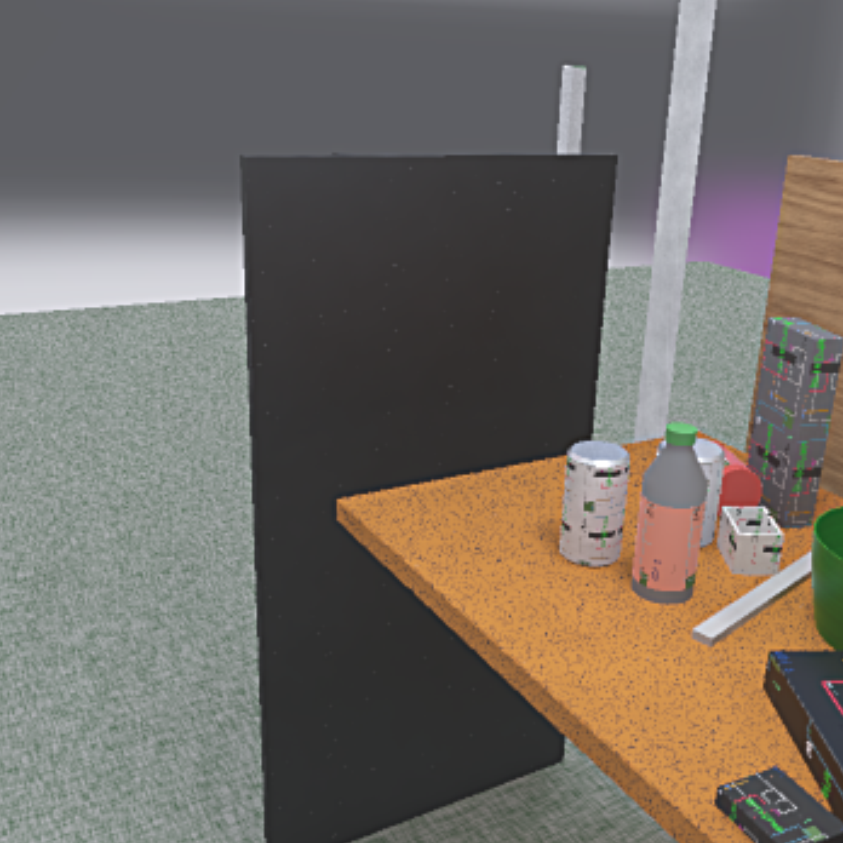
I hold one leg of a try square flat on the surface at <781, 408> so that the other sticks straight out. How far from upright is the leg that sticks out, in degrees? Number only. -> 90
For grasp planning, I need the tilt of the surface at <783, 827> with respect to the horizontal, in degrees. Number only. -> 1
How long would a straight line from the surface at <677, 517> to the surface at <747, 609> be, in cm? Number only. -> 11.6
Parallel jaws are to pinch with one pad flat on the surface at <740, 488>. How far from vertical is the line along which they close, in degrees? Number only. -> 90
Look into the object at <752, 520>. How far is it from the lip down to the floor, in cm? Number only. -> 4.4
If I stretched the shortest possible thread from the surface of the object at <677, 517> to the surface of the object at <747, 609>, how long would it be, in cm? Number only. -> 4.1
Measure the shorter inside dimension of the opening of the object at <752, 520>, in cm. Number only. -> 4.2
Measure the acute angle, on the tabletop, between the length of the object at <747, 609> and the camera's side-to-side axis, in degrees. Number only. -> 43
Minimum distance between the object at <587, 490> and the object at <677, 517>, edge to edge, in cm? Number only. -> 3.3
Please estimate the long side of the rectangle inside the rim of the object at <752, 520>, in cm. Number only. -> 6.4
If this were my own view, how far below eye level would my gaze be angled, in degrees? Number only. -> 20
